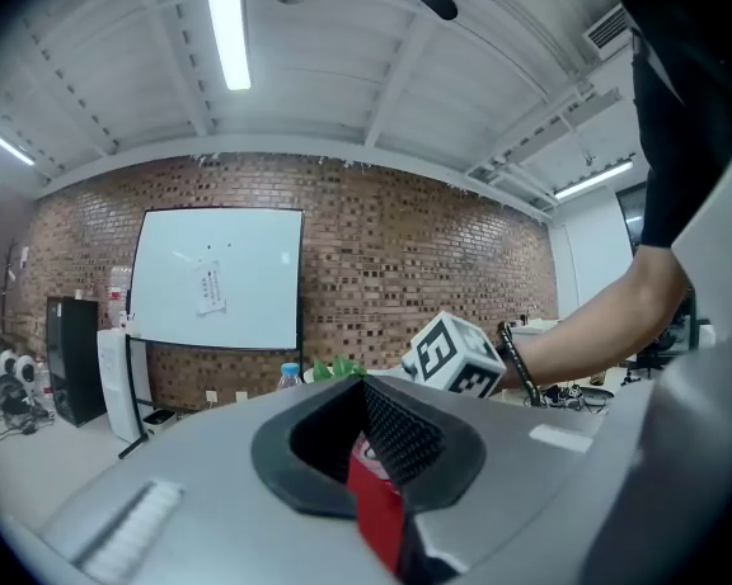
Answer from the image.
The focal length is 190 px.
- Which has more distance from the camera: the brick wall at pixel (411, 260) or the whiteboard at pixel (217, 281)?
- the brick wall
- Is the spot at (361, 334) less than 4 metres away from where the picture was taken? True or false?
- true
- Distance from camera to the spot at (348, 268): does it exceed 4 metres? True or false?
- false
